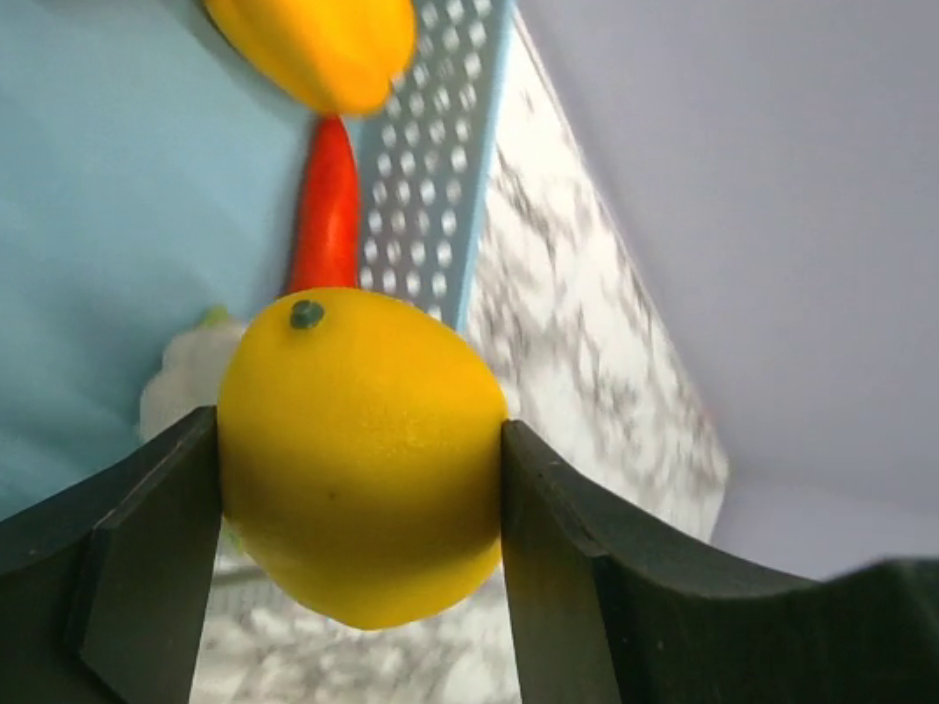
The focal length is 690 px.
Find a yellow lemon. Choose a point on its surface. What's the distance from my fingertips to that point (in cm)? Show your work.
Where the fingertips would meet: at (357, 436), depth ≈ 14.9 cm
Yellow lemon: at (360, 412), depth ≈ 12.2 cm
Forward = object depth − fingertip depth = 12.2 − 14.9 = -2.7 cm
Right of the fingertips ≈ 0.2 cm
Down from the fingertips ≈ -0.8 cm
Total distance = √(forward² + right² + down²) = √((-2.7)² + 0.2² + (-0.8)²) = 2.8 cm
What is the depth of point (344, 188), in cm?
32.6
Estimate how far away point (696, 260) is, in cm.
58.8
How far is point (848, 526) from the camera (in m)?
0.797
